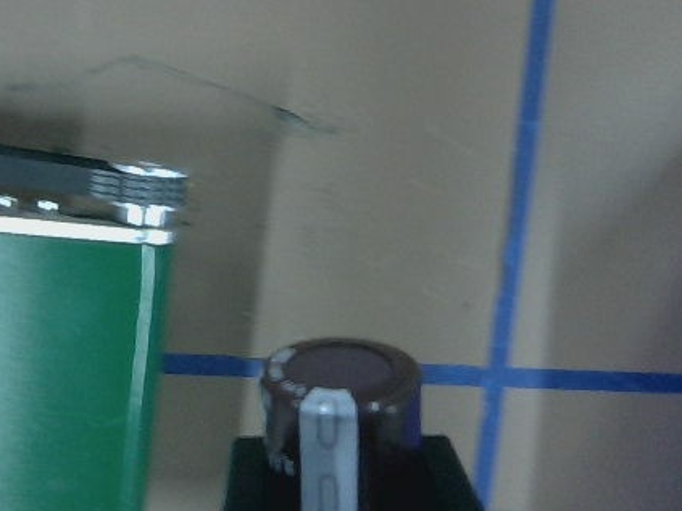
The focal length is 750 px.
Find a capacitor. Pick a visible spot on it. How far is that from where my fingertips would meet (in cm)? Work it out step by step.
Where the fingertips would meet: at (340, 481), depth ≈ 16.0 cm
Capacitor: at (339, 395), depth ≈ 13.6 cm
Ahead = object depth - fingertip depth = 13.6 - 16.0 = -2.4 cm
Right of the fingertips ≈ -0.2 cm
Down from the fingertips ≈ -2.4 cm
Distance = √(ahead² + right² + down²) = √((-2.4)² + (-0.2)² + (-2.4)²) = 3.4 cm
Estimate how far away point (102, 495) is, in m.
0.267
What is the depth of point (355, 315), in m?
0.331
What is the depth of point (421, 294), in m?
0.332
